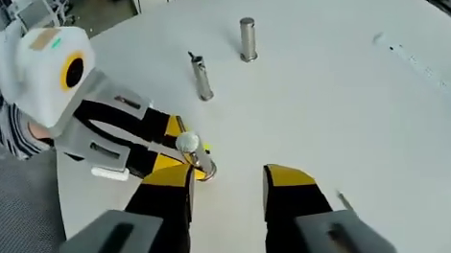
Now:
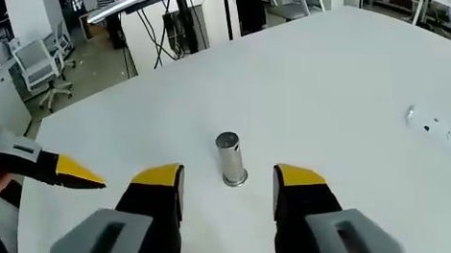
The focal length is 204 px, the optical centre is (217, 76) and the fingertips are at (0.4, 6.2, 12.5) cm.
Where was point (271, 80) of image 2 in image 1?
[269, 5]
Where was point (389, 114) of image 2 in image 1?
[361, 37]
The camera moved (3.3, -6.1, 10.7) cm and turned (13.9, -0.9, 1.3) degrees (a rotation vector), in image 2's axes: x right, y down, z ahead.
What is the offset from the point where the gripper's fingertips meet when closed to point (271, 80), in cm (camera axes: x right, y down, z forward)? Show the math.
Same point in image 1: (269, 5)
Lens distortion: too large to triangulate
Depth by eye ≈ 34.6 cm
Right of the camera ≈ 9.3 cm
Down from the camera ≈ 0.6 cm
From the fingertips = (right, down, depth) - fingertips = (9.3, 0.6, 34.6) - (0.4, 6.2, 12.5) = (8.9, -5.6, 22.1) cm
If I closed now, would that point be between the fingertips? no
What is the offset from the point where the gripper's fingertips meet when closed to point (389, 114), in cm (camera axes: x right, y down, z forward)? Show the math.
Same point in image 1: (361, 37)
Lens distortion: too large to triangulate
Depth by eye ≈ 21.4 cm
Right of the camera ≈ 24.9 cm
Down from the camera ≈ 5.6 cm
From the fingertips = (right, down, depth) - fingertips = (24.9, 5.6, 21.4) - (0.4, 6.2, 12.5) = (24.5, -0.6, 8.9) cm
If I closed now, would that point be between the fingertips? no
